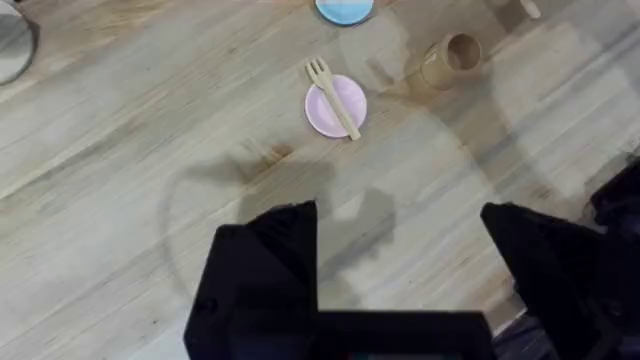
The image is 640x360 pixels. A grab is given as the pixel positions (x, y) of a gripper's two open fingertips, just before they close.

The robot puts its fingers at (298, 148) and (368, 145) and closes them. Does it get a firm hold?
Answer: No

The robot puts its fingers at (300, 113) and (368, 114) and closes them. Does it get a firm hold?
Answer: Yes

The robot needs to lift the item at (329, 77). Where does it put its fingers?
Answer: [[300, 97], [369, 101]]

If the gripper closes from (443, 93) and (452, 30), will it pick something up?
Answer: Yes

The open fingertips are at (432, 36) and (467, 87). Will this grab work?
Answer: Yes

